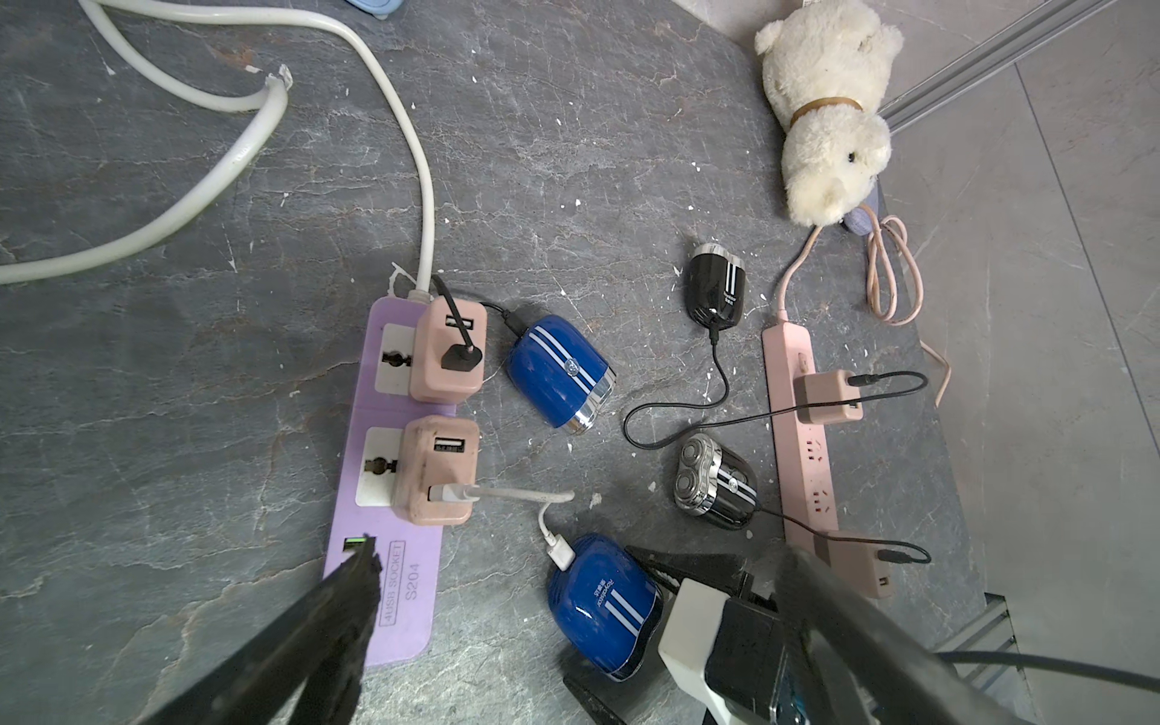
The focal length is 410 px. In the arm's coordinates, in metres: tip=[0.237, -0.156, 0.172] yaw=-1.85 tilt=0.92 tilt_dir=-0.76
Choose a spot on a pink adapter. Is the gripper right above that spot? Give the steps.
Pink adapter: at (435, 470)
Going straight down, the gripper lands at: (442, 530)
Offset right in the image: about -0.016 m
Offset up in the image: about 0.024 m
Image right, in the arm's axes = (cos(yaw), sin(yaw)) = (cos(-1.85), sin(-1.85)) = (-0.276, -0.961)
Image up, in the arm's axes = (-sin(yaw), cos(yaw)) = (0.961, -0.276)
Move = offset right * image right + offset up * image up = -0.016 * (-0.276, -0.961) + 0.024 * (0.961, -0.276) = (0.027, 0.009) m
Target = tip + move = (0.237, -0.156) + (0.027, 0.009) = (0.264, -0.147) m
Length of the move = sqrt(0.027^2 + 0.009^2) = 0.028 m
Lined up (within 0.02 m)? 0.028 >= 0.02, so no
